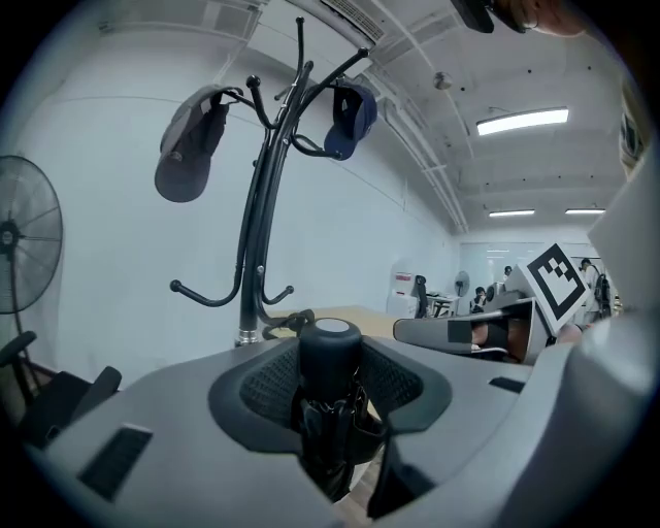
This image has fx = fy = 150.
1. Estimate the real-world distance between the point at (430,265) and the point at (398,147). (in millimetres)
2729 mm
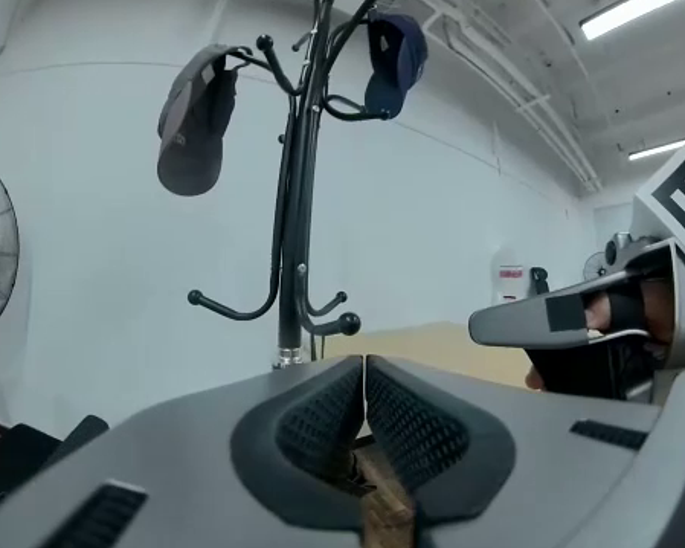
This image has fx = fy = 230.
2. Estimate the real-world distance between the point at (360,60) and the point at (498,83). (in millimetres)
1406 mm
